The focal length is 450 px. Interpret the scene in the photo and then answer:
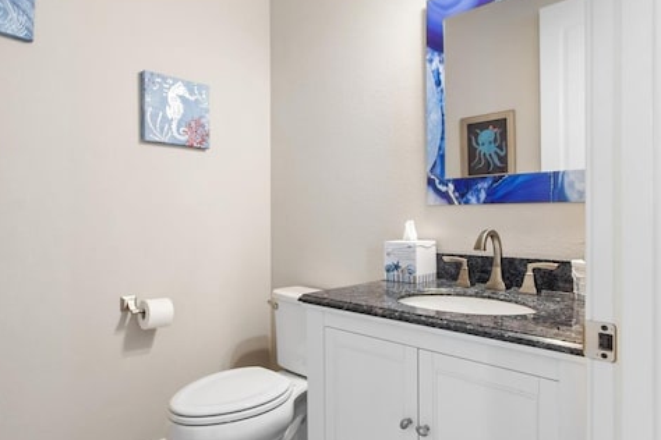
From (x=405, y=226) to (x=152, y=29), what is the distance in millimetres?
1320

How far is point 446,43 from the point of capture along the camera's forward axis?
1.66 meters

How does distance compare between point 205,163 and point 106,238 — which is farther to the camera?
point 205,163

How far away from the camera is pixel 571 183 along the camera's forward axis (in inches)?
54.3

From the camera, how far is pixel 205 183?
6.67ft

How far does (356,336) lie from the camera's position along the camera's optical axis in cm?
130

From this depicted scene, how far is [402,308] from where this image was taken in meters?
1.20

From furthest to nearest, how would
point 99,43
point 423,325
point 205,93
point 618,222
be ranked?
point 205,93
point 99,43
point 423,325
point 618,222

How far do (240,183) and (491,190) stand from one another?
1.19m

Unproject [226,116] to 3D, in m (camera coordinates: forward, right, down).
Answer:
(2.12, -0.50, -0.50)

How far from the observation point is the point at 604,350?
2.05 feet

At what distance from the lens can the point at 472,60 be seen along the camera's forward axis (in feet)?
5.28

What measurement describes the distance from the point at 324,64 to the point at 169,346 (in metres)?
1.43

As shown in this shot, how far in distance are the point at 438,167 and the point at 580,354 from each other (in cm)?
94

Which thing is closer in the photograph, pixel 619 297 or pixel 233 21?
pixel 619 297

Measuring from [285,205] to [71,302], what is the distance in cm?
102

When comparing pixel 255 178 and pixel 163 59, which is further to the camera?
pixel 255 178

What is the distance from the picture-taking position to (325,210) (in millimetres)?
2080

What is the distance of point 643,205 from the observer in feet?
1.92

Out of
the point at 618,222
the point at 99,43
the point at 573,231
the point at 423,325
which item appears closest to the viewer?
the point at 618,222

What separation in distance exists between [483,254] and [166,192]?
4.26 ft

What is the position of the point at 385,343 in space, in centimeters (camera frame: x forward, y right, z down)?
(122, 15, 34)

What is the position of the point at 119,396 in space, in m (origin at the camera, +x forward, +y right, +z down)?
(1.76, -0.83, 0.69)
